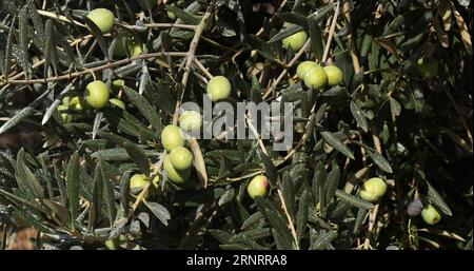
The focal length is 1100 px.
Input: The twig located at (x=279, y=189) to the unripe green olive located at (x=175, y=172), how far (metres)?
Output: 0.100 meters
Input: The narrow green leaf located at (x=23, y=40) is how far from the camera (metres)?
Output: 0.886 meters
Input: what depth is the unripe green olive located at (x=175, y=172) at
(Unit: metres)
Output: 0.859 meters
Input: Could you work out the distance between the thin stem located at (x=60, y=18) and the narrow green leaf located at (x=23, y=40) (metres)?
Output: 0.043 meters
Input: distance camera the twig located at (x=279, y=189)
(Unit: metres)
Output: 0.912 meters
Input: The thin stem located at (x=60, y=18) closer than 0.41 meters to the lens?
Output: no
